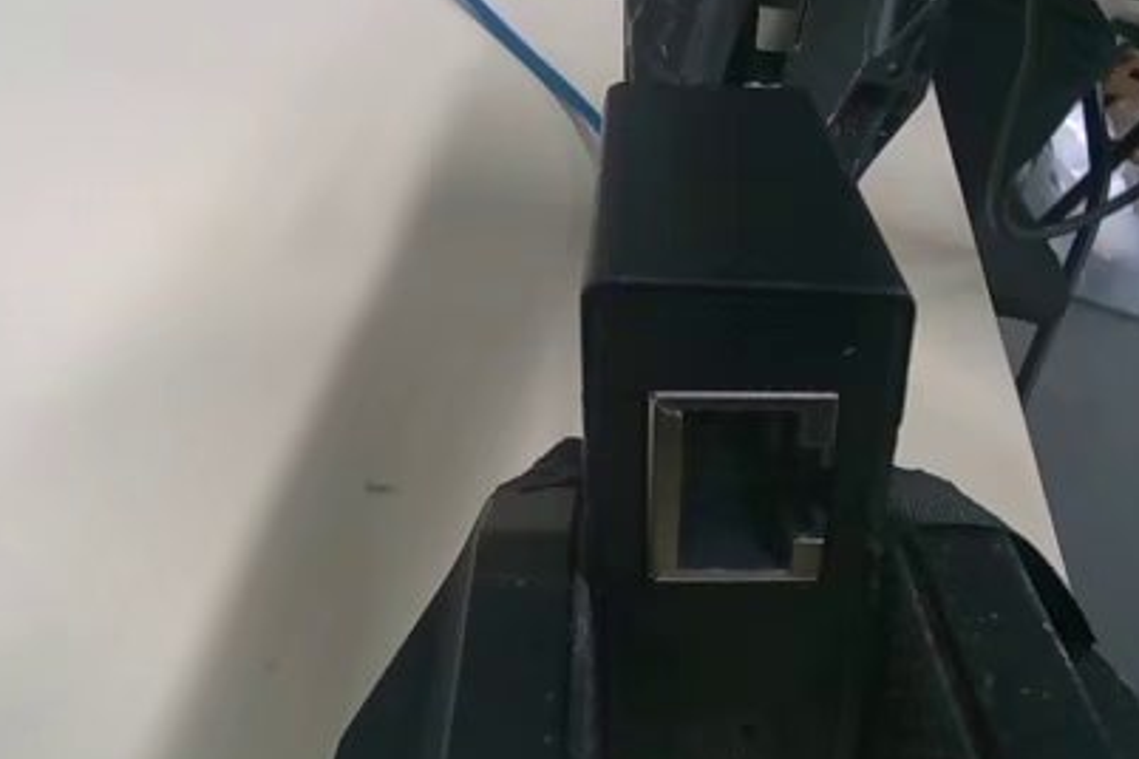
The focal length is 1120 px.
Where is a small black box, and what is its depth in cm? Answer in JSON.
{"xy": [746, 474], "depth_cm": 7.2}
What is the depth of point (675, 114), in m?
0.097
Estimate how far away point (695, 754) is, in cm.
7.9
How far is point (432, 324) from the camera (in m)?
0.259
